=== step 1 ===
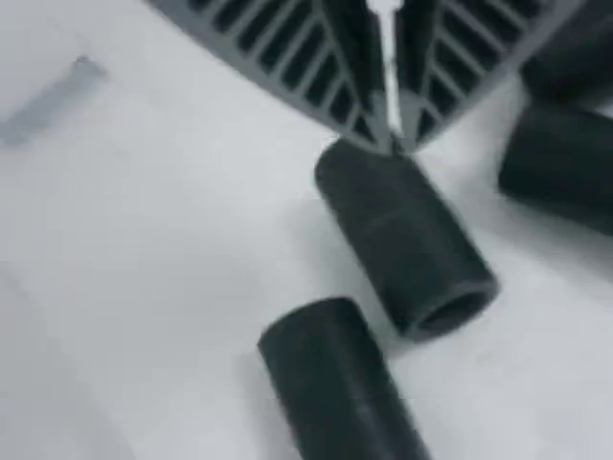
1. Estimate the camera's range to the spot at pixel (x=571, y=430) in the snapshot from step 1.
21.8 cm
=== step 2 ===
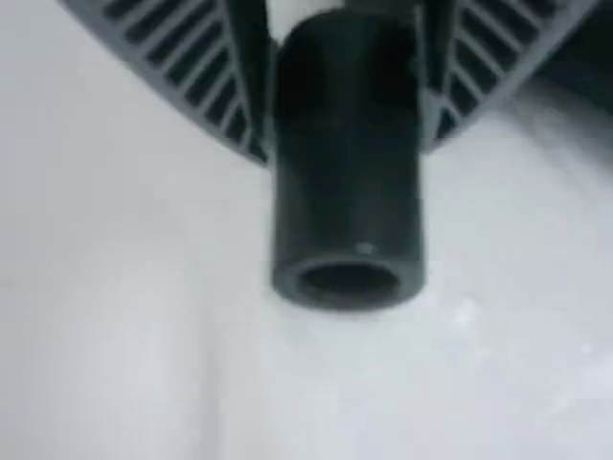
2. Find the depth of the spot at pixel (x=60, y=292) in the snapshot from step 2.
14.8 cm
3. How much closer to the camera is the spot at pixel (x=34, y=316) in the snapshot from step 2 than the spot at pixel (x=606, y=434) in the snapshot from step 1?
6.8 cm
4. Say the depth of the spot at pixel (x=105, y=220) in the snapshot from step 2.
14.1 cm
